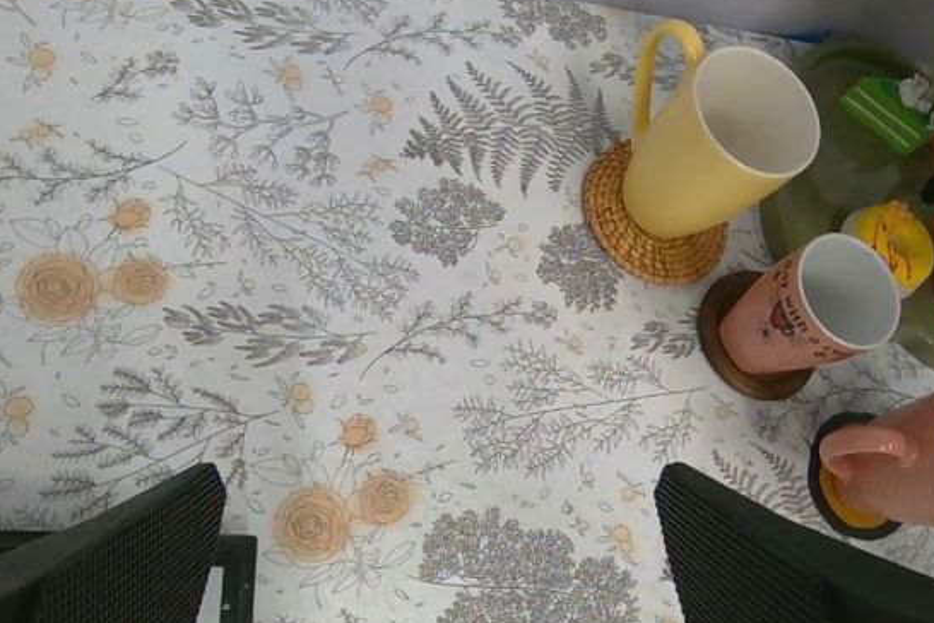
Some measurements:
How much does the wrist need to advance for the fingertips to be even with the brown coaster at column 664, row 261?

about 28.8 centimeters

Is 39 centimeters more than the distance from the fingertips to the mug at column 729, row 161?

yes

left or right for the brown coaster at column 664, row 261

right

